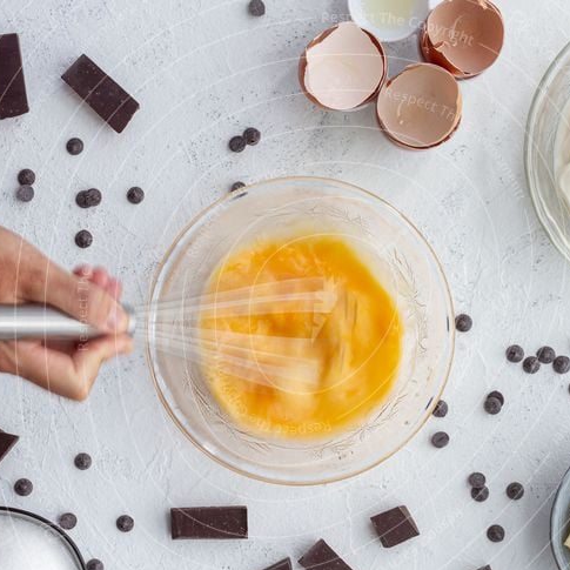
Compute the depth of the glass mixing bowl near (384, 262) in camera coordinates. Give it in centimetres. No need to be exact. 95
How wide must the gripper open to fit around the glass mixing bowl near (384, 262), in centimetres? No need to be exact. 21
